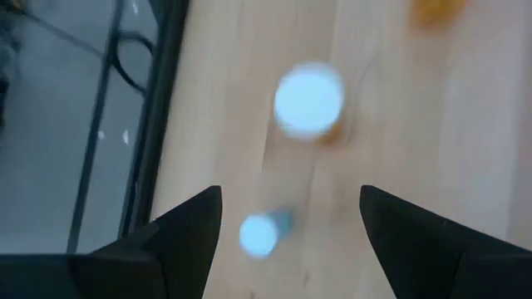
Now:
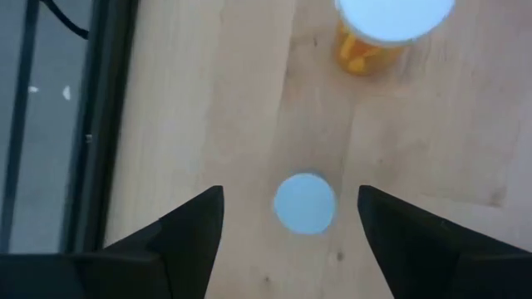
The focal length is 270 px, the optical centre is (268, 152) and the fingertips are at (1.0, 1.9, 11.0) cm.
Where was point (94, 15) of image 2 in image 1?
[150, 76]
